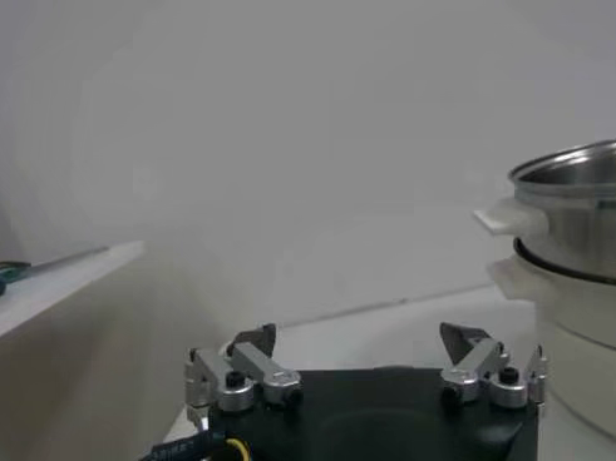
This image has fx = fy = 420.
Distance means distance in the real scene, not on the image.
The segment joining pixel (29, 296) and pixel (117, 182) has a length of 33.6 cm.
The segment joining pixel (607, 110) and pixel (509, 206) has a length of 40.6 cm.
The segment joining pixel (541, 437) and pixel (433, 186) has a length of 40.9 cm.
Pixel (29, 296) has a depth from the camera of 42.1 cm.
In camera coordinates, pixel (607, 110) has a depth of 60.4 cm.
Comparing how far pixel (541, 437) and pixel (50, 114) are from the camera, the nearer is pixel (541, 437).
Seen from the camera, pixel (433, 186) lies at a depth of 66.2 cm.
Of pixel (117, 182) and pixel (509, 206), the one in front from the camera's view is pixel (509, 206).
